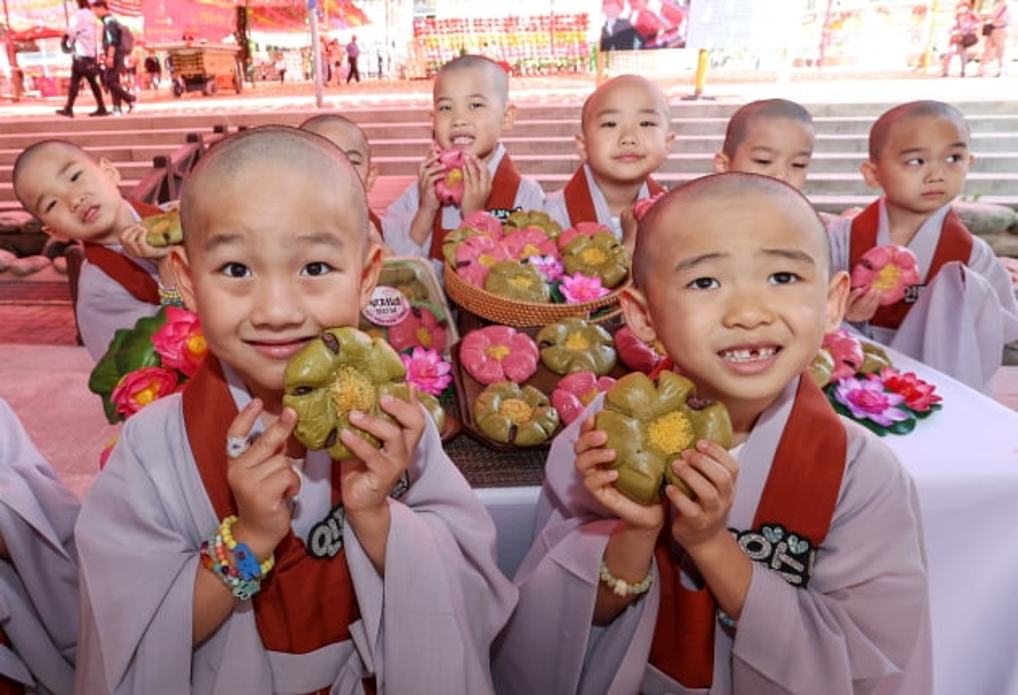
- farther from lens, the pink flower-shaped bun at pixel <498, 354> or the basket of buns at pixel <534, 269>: The basket of buns.
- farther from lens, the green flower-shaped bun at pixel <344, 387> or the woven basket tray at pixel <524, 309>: The woven basket tray.
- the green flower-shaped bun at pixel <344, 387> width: 9 centimeters.
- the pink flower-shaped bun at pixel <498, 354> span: 9 centimeters.
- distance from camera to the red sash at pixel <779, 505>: 73 centimeters.
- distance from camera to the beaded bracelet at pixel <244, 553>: 67 centimeters.
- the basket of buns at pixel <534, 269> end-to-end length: 25 centimeters.
